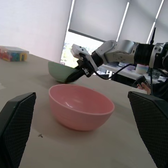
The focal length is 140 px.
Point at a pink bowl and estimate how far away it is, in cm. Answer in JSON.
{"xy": [79, 107], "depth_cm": 33.6}
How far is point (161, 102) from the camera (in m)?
0.073
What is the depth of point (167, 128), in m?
0.063
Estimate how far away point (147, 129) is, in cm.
7.9
